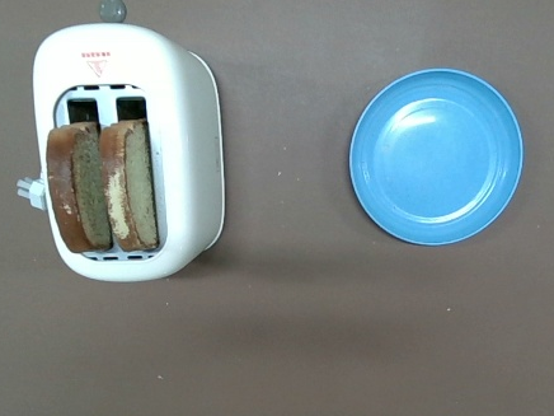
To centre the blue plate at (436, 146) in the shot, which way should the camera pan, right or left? right
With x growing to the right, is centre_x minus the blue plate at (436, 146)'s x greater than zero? no
